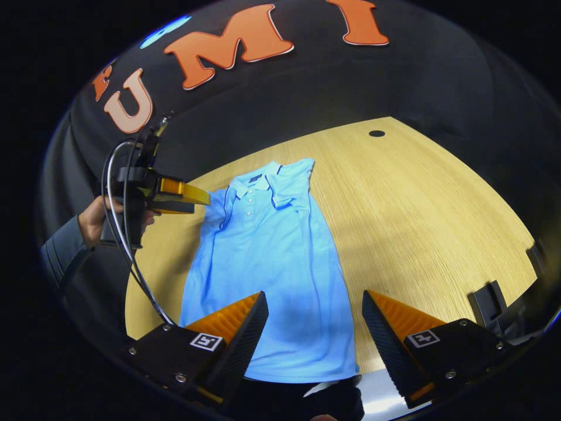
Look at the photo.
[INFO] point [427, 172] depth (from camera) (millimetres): 312
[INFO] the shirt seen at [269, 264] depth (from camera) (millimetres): 308
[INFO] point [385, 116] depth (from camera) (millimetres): 552
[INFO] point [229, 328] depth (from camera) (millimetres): 89
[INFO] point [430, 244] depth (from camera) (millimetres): 216
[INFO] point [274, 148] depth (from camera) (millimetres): 650
